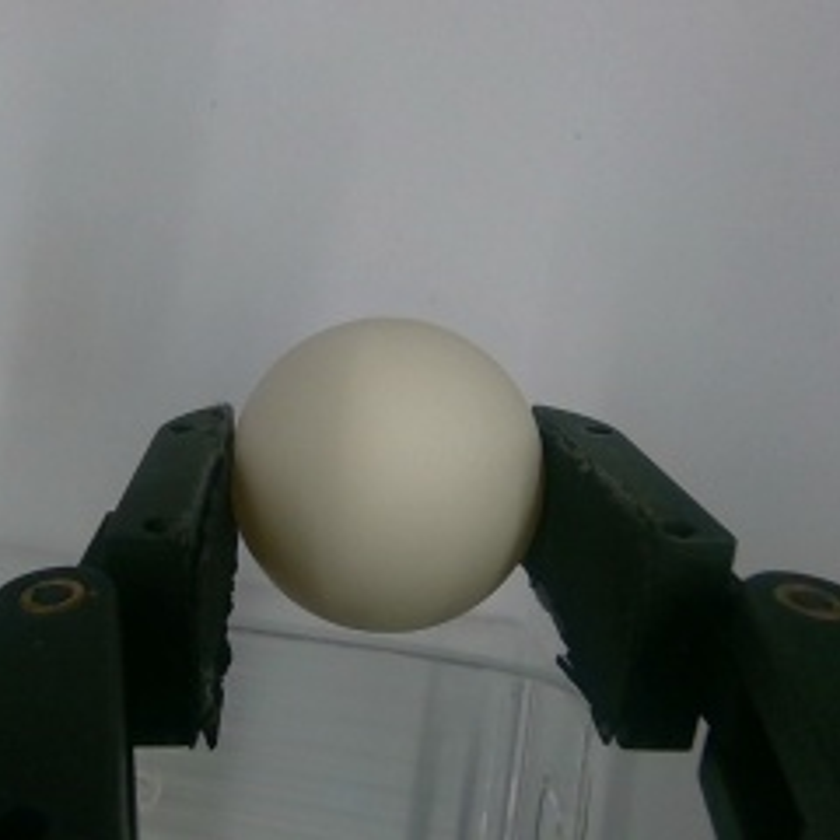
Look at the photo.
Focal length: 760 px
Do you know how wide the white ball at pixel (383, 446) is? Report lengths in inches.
1.3
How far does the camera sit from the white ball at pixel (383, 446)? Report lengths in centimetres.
7.7
